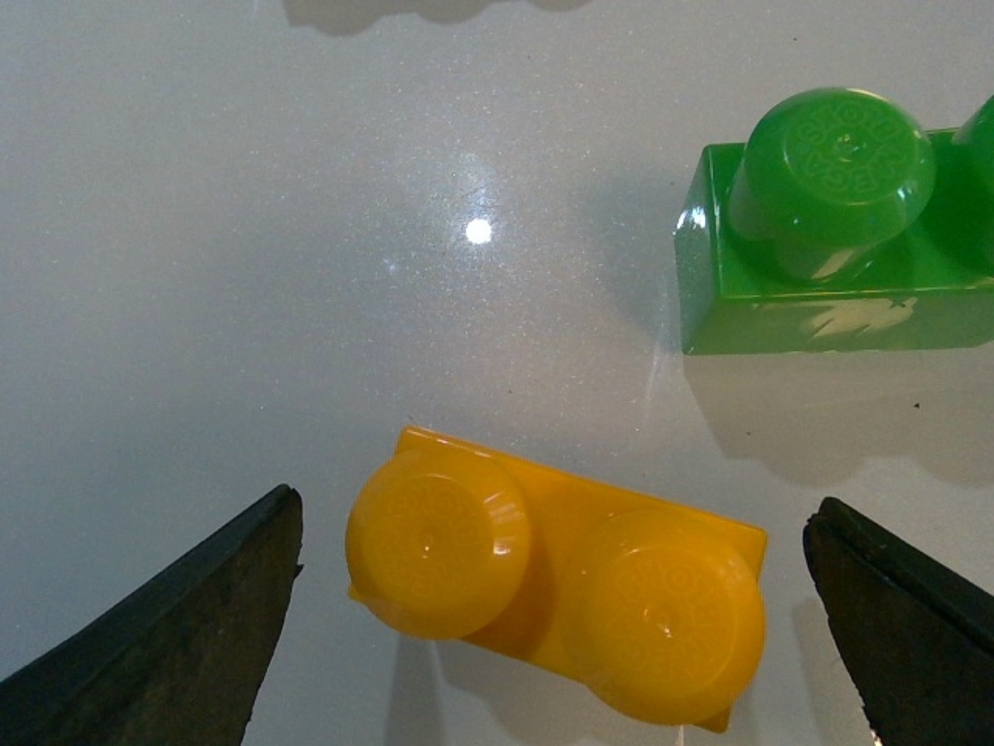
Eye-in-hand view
The width of the yellow block is 3 centimeters.
The physical length of the yellow block comes to roughly 6 centimeters.
